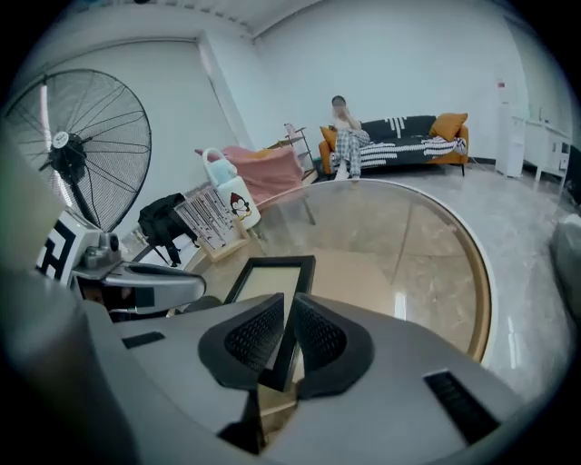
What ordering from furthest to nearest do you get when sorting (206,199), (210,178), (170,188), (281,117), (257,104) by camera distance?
(281,117) → (257,104) → (170,188) → (210,178) → (206,199)

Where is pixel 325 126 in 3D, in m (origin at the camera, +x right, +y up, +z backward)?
(0.533, 1.589, -1.795)

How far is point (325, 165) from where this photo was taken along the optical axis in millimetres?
1612

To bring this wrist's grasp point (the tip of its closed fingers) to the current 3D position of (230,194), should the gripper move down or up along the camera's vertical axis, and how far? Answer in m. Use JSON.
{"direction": "up", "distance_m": 0.135}

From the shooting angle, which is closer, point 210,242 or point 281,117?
point 210,242

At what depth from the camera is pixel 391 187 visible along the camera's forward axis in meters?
0.30

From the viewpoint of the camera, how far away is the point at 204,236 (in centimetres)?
26.4

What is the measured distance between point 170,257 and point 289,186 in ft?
3.40

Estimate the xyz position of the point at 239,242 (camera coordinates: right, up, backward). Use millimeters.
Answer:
(-117, -28, -300)

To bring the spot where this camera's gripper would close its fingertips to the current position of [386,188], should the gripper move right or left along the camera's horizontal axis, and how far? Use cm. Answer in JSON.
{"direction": "right", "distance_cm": 25.8}

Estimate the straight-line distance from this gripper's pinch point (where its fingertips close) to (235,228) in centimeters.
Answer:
23.0

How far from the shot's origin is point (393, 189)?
29.4 cm

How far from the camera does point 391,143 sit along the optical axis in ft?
3.76

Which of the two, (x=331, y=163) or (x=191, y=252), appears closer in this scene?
(x=191, y=252)

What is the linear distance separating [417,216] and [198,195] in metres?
0.48

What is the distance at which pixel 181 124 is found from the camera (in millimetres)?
911

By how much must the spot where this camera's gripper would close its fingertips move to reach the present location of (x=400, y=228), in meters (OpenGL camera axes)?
(0.303, 0.056, -0.206)

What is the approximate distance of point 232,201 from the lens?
1.015 ft

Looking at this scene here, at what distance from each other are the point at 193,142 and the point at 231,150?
39.4 cm

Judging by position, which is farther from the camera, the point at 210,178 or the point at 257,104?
the point at 257,104

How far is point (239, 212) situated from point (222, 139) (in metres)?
1.54

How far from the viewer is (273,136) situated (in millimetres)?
1677

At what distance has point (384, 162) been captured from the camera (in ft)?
3.99

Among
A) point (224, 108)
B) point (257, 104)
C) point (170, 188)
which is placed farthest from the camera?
point (257, 104)

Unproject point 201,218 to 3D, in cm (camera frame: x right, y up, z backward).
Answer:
(-17.7, 2.2, -24.5)

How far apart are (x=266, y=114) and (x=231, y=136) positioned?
605mm

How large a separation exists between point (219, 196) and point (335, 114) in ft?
6.95
